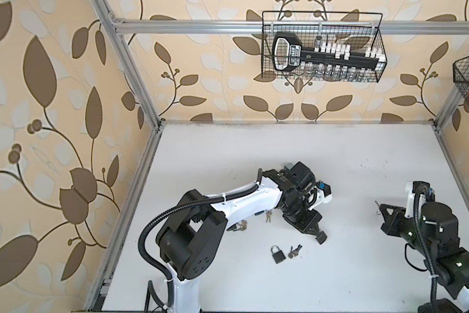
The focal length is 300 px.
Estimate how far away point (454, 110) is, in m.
1.185
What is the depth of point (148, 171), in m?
1.092
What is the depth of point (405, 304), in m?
0.802
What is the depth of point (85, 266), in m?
0.842
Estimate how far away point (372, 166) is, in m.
1.089
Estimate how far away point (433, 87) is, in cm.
112.7
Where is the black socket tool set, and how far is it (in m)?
(288, 52), 0.858 m
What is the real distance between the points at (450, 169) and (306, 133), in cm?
55.4
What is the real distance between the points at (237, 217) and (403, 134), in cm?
92.5
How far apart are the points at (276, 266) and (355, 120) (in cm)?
69.8
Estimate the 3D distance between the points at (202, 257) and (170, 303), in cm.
18.3
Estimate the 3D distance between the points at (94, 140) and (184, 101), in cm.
39.1
